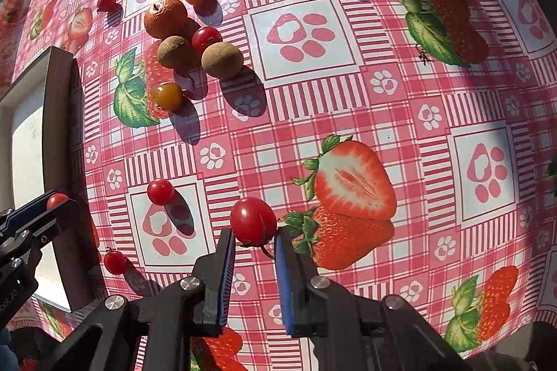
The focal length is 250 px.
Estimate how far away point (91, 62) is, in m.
0.208
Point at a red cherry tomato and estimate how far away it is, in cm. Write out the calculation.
Position in the image: (253, 221)
Edge pixels: (253, 197), (253, 245)
Apparent size = 245 − 197 = 48 px
Real size ≈ 2.3 cm
Distance = focal length × real size ÷ apparent size = 250 × 2.3 ÷ 48 = 12.0 cm
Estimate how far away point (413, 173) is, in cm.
14.1
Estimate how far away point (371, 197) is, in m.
0.148
